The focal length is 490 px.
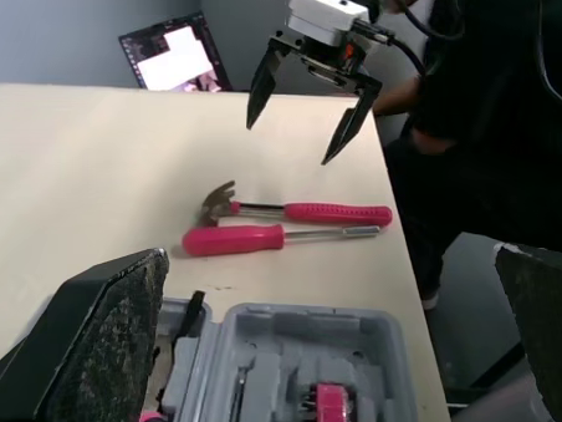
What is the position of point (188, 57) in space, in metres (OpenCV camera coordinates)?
(-0.211, -0.349, 1.121)

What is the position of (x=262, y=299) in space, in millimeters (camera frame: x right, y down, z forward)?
(-13, 67, 371)

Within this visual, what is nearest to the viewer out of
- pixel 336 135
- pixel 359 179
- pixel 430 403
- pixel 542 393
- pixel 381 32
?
pixel 542 393

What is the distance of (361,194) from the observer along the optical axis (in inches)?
19.68

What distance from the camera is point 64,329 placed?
0.065 meters

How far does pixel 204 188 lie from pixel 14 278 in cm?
19.3

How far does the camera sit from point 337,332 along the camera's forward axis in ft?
1.084

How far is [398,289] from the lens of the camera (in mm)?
382

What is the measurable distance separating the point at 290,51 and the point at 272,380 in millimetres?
248

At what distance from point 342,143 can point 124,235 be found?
0.210 meters

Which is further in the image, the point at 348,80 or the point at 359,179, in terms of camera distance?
the point at 359,179

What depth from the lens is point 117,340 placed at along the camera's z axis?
0.075 meters

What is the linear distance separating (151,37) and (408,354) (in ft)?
3.044

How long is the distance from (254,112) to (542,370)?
38.0cm

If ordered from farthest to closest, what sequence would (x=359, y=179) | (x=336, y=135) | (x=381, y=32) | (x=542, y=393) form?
(x=359, y=179)
(x=336, y=135)
(x=381, y=32)
(x=542, y=393)

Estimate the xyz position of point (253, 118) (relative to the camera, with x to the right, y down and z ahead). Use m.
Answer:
(-0.025, -0.083, 0.445)

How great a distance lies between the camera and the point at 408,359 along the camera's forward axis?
30.2cm

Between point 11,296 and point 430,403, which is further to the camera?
point 11,296

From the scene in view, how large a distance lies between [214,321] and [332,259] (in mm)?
119

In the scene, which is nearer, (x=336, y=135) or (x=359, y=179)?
(x=336, y=135)

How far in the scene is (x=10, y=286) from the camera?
1.251 ft

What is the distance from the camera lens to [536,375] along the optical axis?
8.7 cm

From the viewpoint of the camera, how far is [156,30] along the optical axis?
1057 mm
